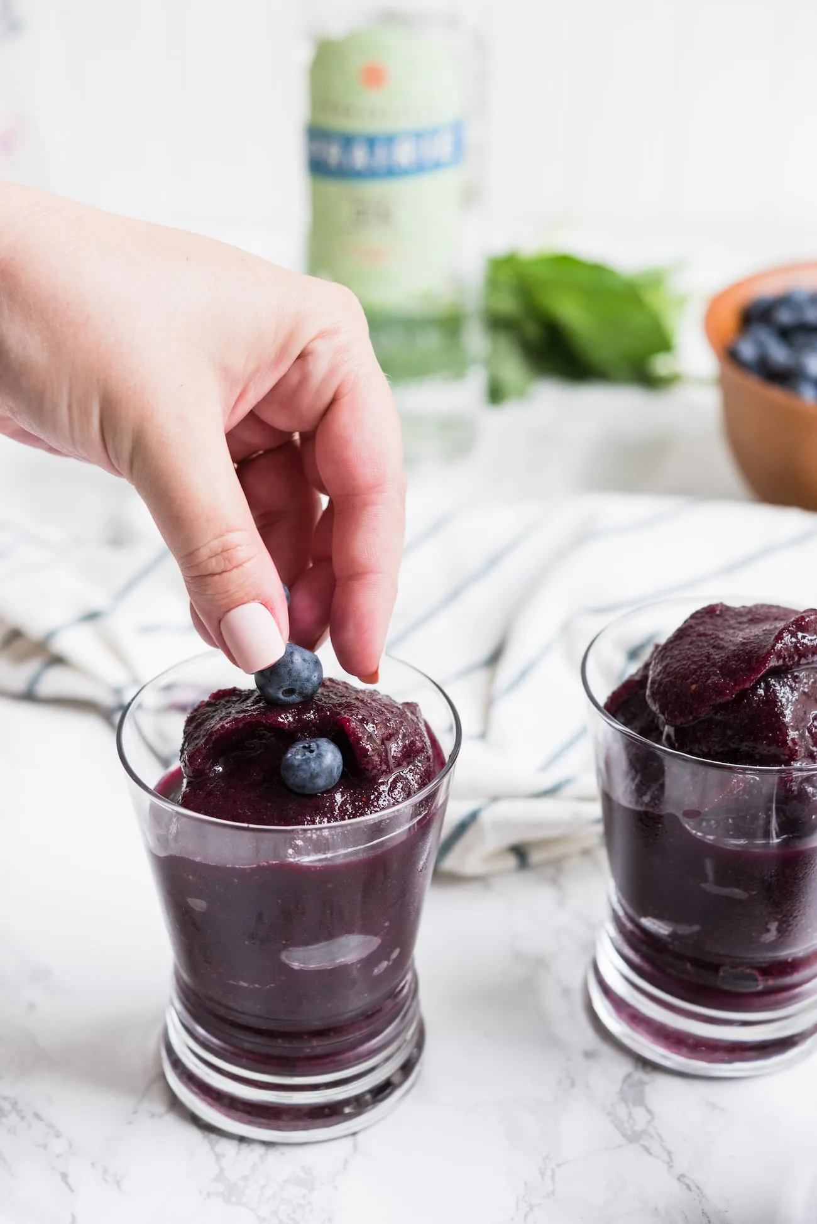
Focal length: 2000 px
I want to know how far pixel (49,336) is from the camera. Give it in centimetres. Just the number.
46.7
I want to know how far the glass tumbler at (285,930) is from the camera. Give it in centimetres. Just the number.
48.2
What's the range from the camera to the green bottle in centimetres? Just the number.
82.0
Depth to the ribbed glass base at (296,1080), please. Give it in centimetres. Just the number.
50.7
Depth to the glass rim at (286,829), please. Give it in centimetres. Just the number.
46.2
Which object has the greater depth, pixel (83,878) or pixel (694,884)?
pixel (83,878)
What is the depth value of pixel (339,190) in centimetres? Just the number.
82.1
